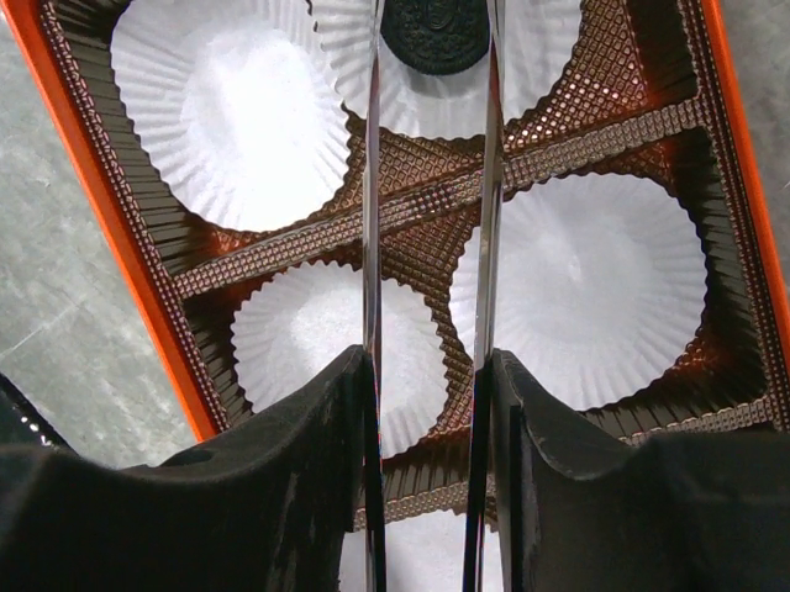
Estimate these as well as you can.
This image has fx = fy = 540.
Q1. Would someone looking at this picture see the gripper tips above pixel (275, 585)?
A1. yes

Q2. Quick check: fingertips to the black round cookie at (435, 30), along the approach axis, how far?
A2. around 4.7 inches

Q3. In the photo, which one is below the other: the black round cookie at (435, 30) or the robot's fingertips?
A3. the robot's fingertips

